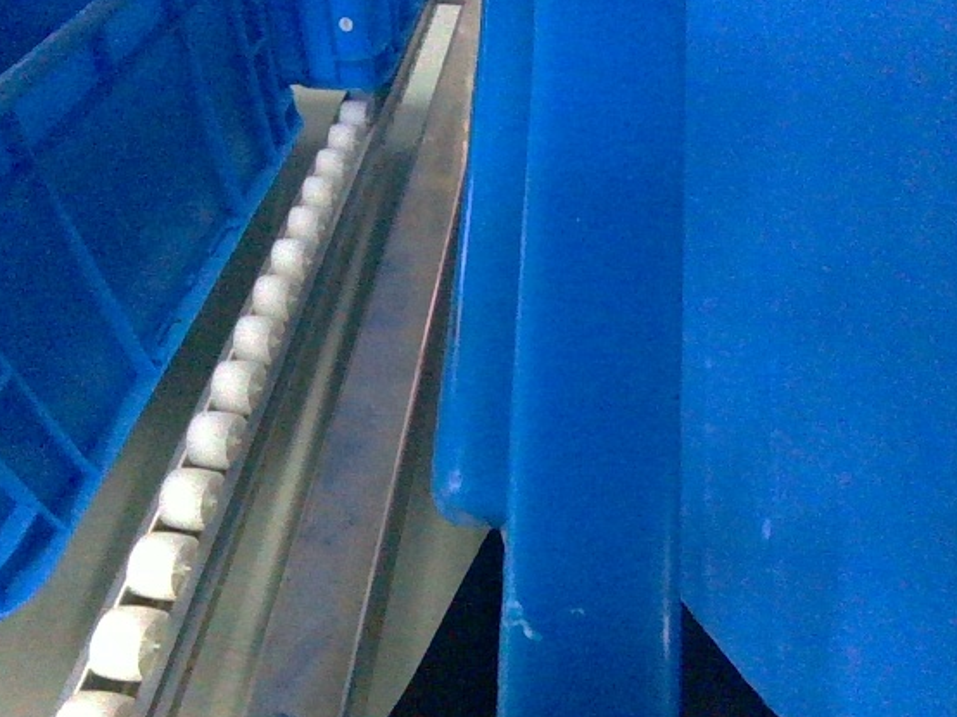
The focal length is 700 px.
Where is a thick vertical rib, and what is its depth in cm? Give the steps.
Location: (591, 396)
Edges: (513, 376), (679, 377)
Span in pixels = √((679 - 513)² + (377 - 376)²) = 166 px
True span ≈ 1.5 cm
Depth = focal length · true span / span in pixels = 700 · 1.5 / 166 = 6.3 cm
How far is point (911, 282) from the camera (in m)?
0.227
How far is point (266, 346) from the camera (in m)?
0.407
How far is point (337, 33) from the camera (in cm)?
47.7
